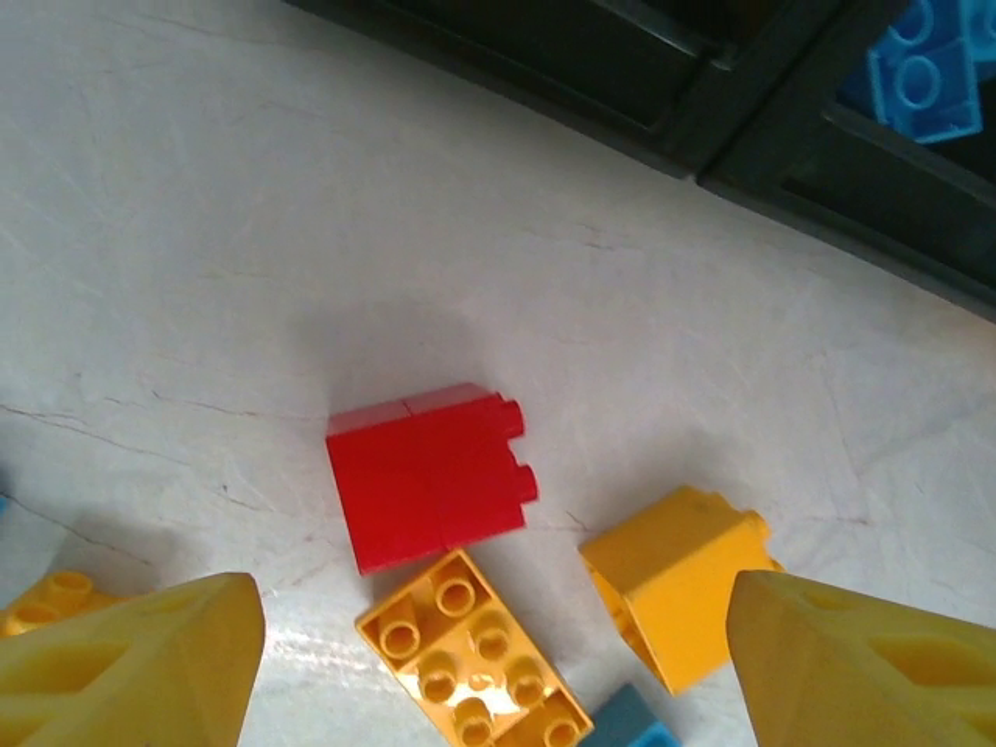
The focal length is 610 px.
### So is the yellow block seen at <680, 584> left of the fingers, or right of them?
Looks like right.

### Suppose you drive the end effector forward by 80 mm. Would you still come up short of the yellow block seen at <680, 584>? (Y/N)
N

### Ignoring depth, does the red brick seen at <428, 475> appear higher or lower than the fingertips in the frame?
The red brick seen at <428, 475> is higher in the frame.

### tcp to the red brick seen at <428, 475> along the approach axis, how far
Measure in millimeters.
41 mm ahead.

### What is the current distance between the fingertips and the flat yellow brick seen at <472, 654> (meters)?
The gap is 0.067 m.

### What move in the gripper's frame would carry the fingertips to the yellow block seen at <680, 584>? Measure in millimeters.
It's 46 mm right, 38 mm down and 43 mm forward.

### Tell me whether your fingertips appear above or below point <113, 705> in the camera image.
The fingertips appear above point <113, 705> in the camera image.

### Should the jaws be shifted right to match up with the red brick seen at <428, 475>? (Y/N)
N

